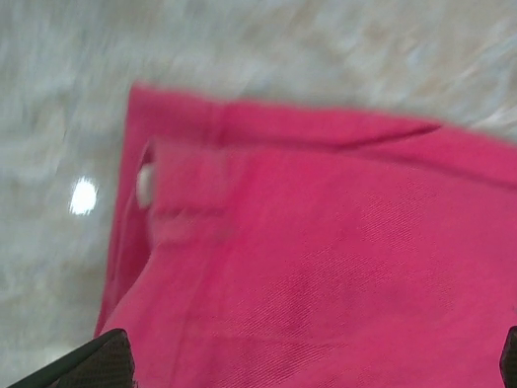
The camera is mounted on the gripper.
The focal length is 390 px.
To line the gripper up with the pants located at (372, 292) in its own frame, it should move 3.4cm right and 7.5cm down.
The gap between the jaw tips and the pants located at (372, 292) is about 14.6cm.
